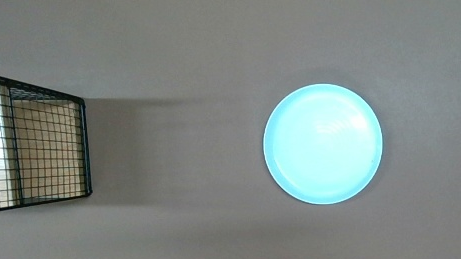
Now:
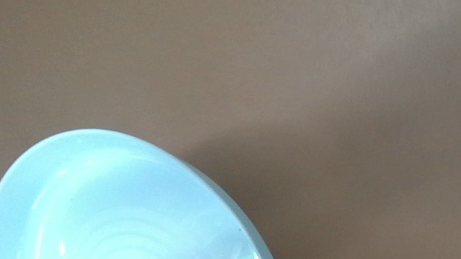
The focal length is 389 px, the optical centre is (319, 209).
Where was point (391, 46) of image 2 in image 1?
[390, 91]
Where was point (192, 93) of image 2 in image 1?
[259, 69]
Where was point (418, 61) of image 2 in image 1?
[403, 105]
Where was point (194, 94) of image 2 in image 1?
[260, 70]
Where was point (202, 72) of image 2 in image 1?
[271, 59]
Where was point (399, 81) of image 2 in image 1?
[388, 113]
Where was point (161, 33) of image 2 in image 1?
[256, 26]
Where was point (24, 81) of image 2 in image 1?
[151, 16]
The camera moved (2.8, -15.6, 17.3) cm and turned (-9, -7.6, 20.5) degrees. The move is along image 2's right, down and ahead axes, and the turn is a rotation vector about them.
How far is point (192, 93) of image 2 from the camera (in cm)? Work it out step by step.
Match in image 1: (259, 69)
Lens distortion: small
Corrected for the turn = (259, 69) rotated by (9, 7.6, -20.5) degrees = (250, 23)
Parallax in y = 23 - 93 = -70 px
Pixels from centre = 23 - 209 = -186 px
Depth = (focal length × move down - pixels from centre × move ahead) / parallax = (389 × (-15.6) - (-186) × 17.3) / (-70) = (-6068.4 - (-3217.8)) / (-70) = -2850.6 / (-70) = 40.7 cm
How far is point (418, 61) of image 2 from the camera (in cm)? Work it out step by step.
Match in image 1: (403, 105)
Lens distortion: small
Corrected for the turn = (403, 105) rotated by (9, 7.6, -20.5) degrees = (407, -3)
Parallax in y = -3 - 61 = -64 px
Pixels from centre = -3 - 209 = -212 px
Depth = (focal length × move down - pixels from centre × move ahead) / parallax = (389 × (-15.6) - (-212) × 17.3) / (-64) = (-6068.4 - (-3667.6)) / (-64) = -2400.8 / (-64) = 37.5 cm
